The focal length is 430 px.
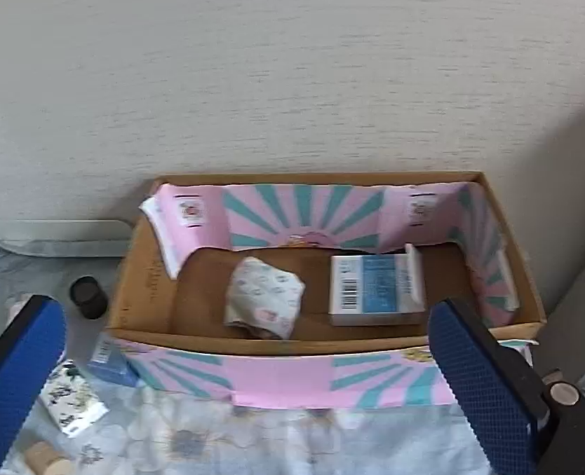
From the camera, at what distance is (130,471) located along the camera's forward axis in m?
0.30

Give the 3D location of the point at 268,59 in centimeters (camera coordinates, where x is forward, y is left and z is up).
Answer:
(31.3, 1.7, 13.7)

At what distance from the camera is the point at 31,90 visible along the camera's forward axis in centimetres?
32.8

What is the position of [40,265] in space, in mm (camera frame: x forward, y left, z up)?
(439, 291, -41)

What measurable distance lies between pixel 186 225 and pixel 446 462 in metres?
0.33

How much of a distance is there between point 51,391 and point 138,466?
102 millimetres

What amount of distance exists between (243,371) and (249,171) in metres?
0.19

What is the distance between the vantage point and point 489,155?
37.6 cm

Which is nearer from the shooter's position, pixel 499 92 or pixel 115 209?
pixel 499 92

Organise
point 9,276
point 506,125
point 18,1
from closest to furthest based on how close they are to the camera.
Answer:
point 18,1
point 506,125
point 9,276

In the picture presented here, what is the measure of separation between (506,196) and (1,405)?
1.478 feet

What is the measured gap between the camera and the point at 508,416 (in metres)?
0.07

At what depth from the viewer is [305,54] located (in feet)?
1.01

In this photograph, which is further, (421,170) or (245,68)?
(421,170)

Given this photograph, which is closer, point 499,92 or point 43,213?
point 499,92

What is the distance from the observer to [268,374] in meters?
0.30

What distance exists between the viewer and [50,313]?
0.305 feet

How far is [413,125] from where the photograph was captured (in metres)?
0.35

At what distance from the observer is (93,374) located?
1.141 feet

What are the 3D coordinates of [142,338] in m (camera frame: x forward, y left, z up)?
(0.283, 0.102, -0.073)

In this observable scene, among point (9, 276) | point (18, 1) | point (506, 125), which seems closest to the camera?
point (18, 1)

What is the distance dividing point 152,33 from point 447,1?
0.23 m

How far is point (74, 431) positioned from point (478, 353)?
34.9 cm
